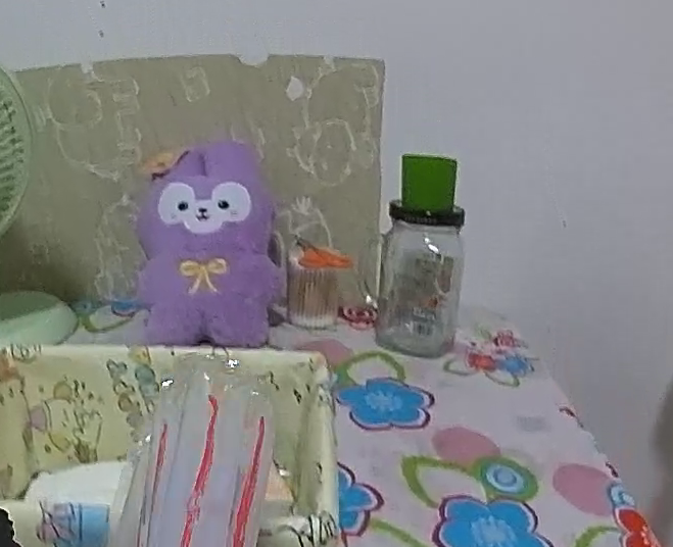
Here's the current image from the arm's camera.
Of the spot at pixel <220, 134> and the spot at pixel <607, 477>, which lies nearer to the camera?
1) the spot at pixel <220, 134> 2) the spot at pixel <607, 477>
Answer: 2)
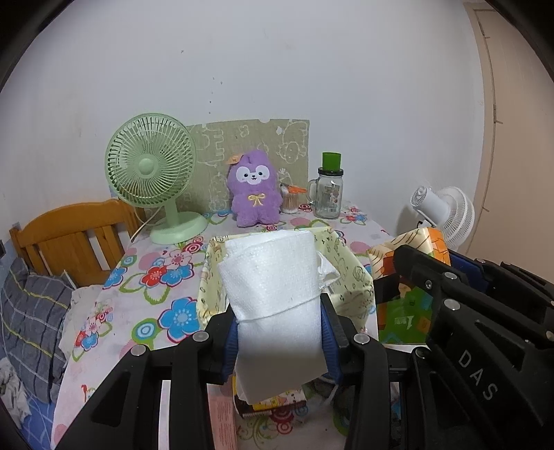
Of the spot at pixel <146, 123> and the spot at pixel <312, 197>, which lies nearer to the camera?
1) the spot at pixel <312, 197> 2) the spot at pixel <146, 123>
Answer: 2)
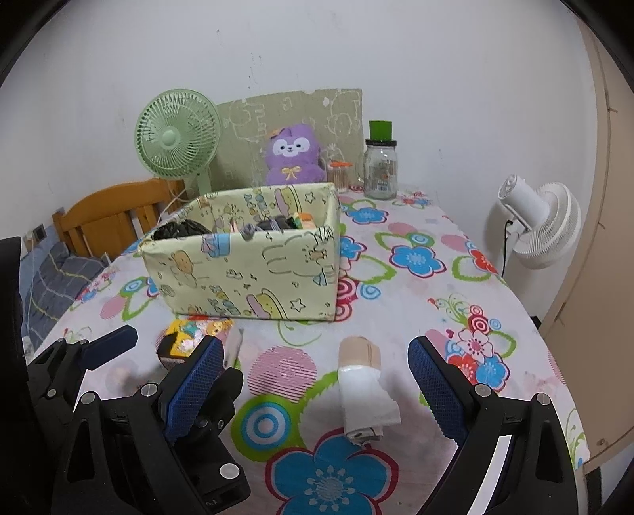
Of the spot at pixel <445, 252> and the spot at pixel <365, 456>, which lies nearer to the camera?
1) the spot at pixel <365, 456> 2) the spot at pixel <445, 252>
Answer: 1)
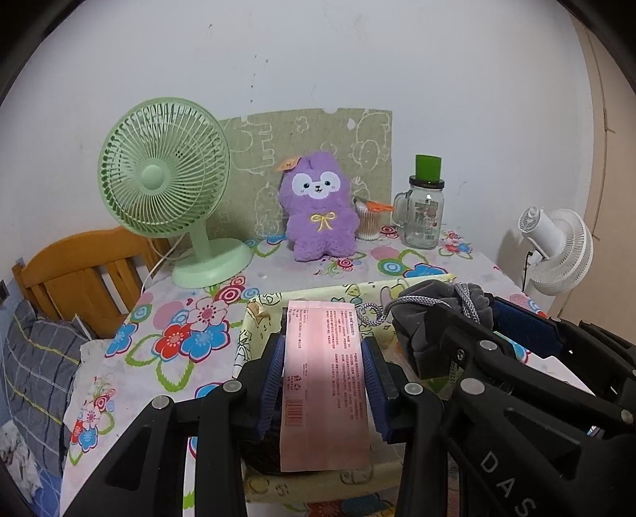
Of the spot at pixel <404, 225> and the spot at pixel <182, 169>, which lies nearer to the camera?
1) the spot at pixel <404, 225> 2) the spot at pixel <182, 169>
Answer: 2)
